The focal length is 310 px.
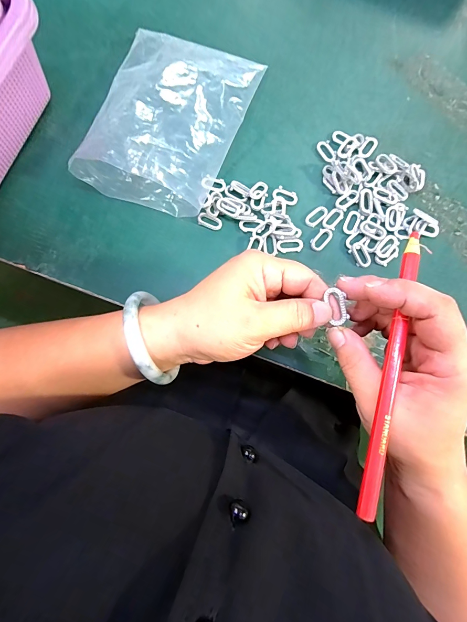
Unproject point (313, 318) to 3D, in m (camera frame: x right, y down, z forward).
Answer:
(0.051, 0.005, 0.199)

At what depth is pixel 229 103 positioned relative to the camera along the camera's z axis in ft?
1.023

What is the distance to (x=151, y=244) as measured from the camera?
1.002 ft

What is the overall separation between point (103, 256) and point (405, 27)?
41.4 centimetres

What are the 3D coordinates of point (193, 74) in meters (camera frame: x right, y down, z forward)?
(-0.039, -0.233, 0.308)

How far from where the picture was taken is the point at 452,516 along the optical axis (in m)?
0.189

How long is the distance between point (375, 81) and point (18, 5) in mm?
336

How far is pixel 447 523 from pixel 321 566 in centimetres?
9.6

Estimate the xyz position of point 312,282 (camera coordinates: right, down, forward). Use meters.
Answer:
(0.052, -0.019, 0.205)

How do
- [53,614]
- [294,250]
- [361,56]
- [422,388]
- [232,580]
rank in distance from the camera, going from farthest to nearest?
1. [361,56]
2. [294,250]
3. [422,388]
4. [232,580]
5. [53,614]

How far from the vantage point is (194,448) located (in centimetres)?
18.2

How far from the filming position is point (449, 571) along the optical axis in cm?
19.7

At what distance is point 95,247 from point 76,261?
0.073 ft

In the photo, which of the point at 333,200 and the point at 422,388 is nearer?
the point at 422,388

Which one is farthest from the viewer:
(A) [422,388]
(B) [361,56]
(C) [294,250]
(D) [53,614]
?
(B) [361,56]

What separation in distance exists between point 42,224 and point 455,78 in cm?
45.7

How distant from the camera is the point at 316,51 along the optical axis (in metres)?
0.348

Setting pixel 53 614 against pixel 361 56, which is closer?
pixel 53 614

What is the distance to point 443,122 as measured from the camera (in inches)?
12.76

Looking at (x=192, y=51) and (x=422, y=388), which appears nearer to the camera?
(x=422, y=388)

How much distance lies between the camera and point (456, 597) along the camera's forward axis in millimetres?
197

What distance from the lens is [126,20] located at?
36.3cm

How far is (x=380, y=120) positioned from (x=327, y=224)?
0.133 meters
